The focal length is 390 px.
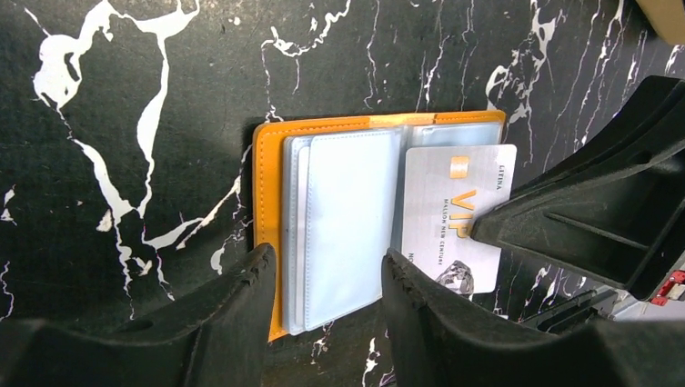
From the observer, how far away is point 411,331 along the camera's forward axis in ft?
0.288

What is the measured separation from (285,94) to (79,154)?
0.247 ft

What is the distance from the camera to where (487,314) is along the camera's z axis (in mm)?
80

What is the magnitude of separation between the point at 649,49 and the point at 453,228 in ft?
0.993

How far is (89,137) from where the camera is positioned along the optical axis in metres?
0.121

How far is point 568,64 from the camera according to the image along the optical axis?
280 millimetres

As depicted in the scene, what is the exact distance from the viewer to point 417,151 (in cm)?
19.1

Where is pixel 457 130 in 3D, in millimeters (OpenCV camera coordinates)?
(62, -34, 215)

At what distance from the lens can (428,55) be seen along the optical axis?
198 millimetres

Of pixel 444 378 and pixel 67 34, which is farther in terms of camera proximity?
pixel 67 34

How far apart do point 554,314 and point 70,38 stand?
1.535 ft

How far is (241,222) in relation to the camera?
16.3 centimetres

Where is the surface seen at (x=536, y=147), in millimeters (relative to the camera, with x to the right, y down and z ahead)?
(141, -33, 289)

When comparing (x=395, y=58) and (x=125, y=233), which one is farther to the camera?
(x=395, y=58)

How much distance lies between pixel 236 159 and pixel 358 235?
0.070 metres

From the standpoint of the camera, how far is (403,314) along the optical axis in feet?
0.321

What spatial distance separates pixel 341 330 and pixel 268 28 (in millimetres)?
161

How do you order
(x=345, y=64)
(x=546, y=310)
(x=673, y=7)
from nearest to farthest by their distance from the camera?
(x=345, y=64) < (x=673, y=7) < (x=546, y=310)

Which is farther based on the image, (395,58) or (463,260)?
(463,260)

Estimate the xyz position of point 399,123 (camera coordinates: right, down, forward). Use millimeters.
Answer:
(28, -34, 192)

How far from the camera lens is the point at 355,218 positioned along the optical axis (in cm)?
18.5

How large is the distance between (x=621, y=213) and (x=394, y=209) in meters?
0.113

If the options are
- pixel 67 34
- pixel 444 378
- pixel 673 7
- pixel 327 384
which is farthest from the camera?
pixel 673 7
